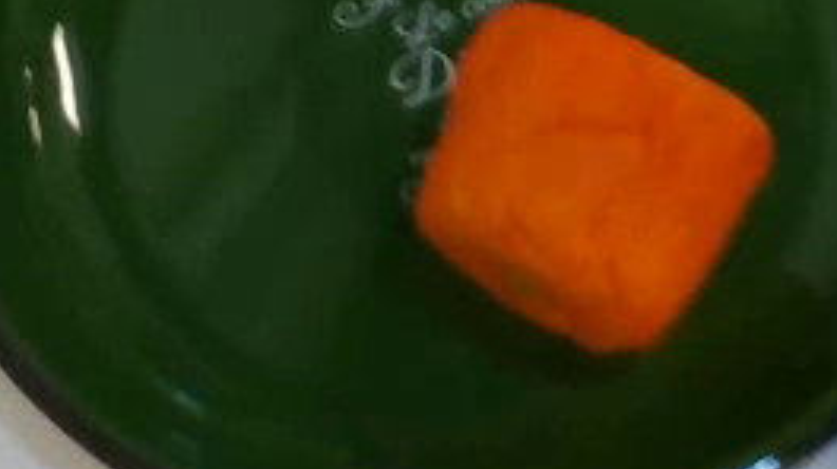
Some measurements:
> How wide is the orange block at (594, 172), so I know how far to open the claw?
0.058 m.
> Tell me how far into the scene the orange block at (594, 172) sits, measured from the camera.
0.343 m.
